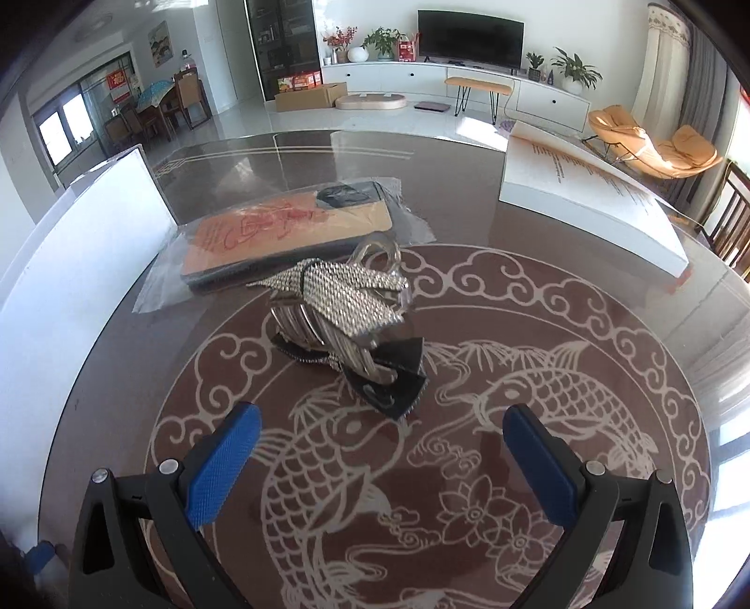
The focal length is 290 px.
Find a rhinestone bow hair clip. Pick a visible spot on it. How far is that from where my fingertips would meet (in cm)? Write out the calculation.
Where the fingertips would meet: pixel (382, 400), depth ≈ 12.9 cm
Rhinestone bow hair clip: pixel (332, 311), depth ≈ 10.3 cm
Forward = object depth - fingertip depth = 10.3 - 12.9 = -2.6 cm
Right of the fingertips ≈ -1.9 cm
Down from the fingertips ≈ -4.0 cm
Straight-line distance = √(forward² + right² + down²) = √((-2.6)² + (-1.9)² + (-4.0)²) = 5.1 cm
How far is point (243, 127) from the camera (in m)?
2.076
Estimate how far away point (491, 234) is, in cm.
18.9
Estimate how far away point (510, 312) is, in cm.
15.2
